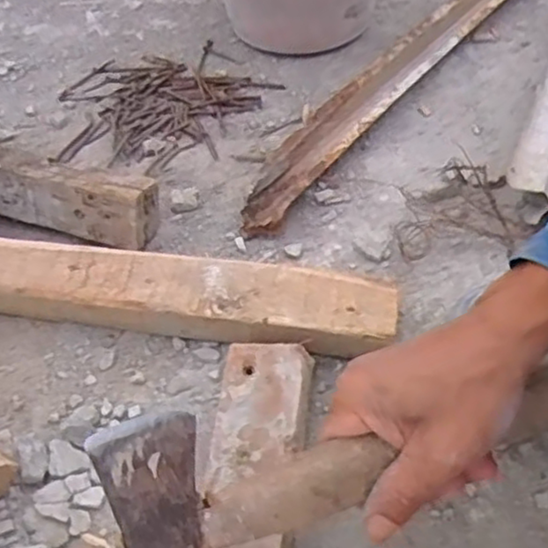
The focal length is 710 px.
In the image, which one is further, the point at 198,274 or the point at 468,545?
the point at 198,274

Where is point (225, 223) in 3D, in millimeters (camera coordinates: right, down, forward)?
(-43, -44, 614)

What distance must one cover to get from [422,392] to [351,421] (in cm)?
4.0

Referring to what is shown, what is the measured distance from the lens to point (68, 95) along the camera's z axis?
76.8 centimetres

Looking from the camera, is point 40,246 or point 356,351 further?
point 40,246

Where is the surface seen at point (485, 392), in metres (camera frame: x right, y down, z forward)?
(0.102, 0.057, 0.344)

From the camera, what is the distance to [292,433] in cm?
42.9

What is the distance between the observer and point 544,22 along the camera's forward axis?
794 mm

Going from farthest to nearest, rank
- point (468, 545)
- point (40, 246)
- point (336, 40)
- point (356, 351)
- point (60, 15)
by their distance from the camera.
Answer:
1. point (60, 15)
2. point (336, 40)
3. point (40, 246)
4. point (356, 351)
5. point (468, 545)

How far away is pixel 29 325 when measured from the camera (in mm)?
551

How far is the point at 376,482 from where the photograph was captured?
0.368m

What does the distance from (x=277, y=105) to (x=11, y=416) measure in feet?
1.299

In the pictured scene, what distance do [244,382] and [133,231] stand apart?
0.185 meters

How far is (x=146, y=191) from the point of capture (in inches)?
22.30

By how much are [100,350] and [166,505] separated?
0.729 ft

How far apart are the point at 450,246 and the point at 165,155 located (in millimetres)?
282

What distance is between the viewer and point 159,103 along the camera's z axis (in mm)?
721

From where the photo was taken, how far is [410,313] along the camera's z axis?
0.534m

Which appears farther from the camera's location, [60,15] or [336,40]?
[60,15]

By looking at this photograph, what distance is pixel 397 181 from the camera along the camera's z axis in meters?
0.627

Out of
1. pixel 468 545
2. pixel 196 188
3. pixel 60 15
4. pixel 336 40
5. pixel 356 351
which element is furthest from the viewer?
pixel 60 15

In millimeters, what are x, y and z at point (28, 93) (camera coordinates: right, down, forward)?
(-274, -201, 780)

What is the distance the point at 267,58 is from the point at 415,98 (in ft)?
0.584
